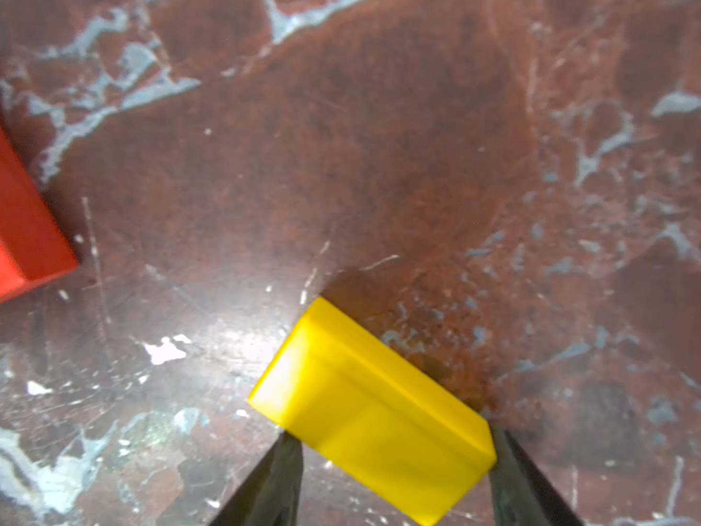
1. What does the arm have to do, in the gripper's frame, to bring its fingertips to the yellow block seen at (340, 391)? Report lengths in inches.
left: 0.5 in, up: 1.0 in, back: 0.2 in
